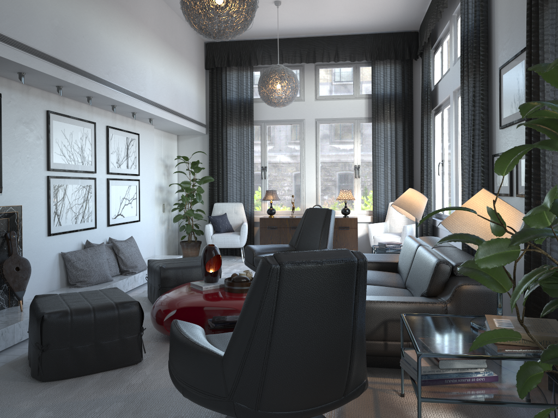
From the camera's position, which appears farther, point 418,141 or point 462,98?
point 418,141

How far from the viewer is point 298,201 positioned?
24.3 ft

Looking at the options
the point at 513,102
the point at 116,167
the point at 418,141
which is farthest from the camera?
the point at 418,141

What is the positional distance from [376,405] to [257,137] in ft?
18.3

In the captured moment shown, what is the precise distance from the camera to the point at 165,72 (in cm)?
585

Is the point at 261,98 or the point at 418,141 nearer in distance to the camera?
the point at 261,98

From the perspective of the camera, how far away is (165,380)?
8.51ft

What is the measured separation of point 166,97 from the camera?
588cm

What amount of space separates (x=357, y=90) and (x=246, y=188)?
87.8 inches

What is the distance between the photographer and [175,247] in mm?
7543

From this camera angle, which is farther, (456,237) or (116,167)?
(116,167)

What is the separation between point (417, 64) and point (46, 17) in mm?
5216

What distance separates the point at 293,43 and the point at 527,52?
4795 mm

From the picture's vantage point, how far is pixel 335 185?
7.32m

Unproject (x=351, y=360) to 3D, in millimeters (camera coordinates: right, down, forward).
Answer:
(260, 610, 1728)

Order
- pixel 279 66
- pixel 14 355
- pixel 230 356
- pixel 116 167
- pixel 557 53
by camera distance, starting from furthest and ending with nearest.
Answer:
pixel 279 66 → pixel 116 167 → pixel 14 355 → pixel 557 53 → pixel 230 356

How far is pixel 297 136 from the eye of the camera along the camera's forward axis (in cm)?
740

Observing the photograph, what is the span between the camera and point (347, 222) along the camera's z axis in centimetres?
679

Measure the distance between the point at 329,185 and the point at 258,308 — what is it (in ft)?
19.2

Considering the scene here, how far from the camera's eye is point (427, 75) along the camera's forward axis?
21.0 ft

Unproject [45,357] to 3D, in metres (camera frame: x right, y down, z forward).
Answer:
(-1.24, 0.89, 2.57)

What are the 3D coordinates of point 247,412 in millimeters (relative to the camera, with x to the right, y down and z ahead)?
(-109, 775, 1679)

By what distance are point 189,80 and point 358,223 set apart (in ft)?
10.6
